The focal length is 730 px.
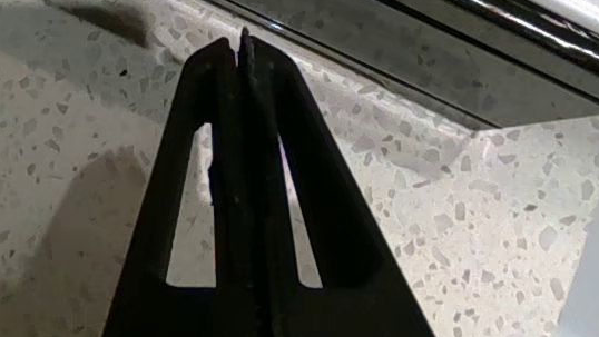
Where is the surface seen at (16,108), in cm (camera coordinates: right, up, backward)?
(-7.6, 1.6, -18.4)

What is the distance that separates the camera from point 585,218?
0.227 m

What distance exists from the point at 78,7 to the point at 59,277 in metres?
0.073

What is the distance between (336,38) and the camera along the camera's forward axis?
0.189 meters

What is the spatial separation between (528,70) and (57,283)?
0.124m

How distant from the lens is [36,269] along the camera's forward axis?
18.4 centimetres

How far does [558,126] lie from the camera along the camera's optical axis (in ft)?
0.744

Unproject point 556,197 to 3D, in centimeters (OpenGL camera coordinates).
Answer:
(7.2, -0.7, -22.5)

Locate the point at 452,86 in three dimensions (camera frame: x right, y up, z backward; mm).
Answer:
(37, 21, -191)

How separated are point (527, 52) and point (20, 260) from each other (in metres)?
0.131

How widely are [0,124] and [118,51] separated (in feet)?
0.122

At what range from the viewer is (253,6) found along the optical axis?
0.626ft

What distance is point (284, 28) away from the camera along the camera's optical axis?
20.0cm

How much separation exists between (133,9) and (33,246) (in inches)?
2.74

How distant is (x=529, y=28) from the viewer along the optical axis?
0.489ft

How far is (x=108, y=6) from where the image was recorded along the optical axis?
19.2cm

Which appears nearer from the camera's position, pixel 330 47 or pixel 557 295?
pixel 330 47

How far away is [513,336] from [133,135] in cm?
12.0

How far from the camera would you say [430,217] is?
0.215 m
